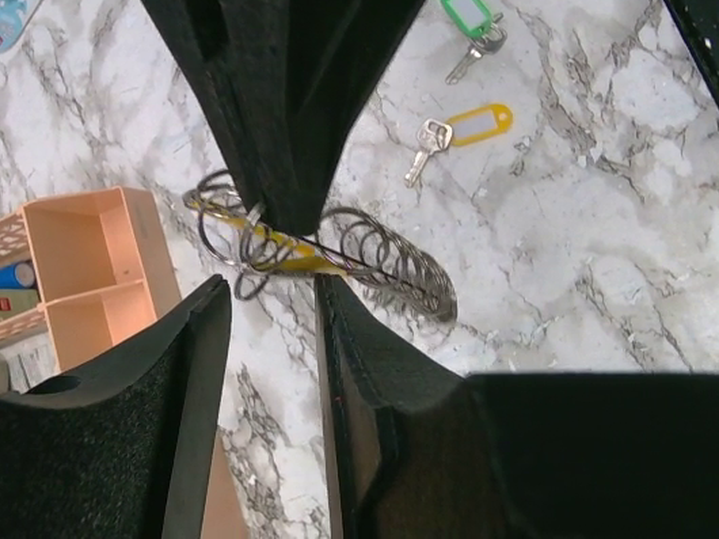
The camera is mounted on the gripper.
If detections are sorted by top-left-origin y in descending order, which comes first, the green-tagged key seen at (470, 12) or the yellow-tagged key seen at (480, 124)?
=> the yellow-tagged key
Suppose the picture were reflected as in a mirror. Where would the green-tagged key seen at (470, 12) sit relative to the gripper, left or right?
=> left
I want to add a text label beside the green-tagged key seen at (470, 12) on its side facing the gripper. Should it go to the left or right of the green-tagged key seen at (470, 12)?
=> left
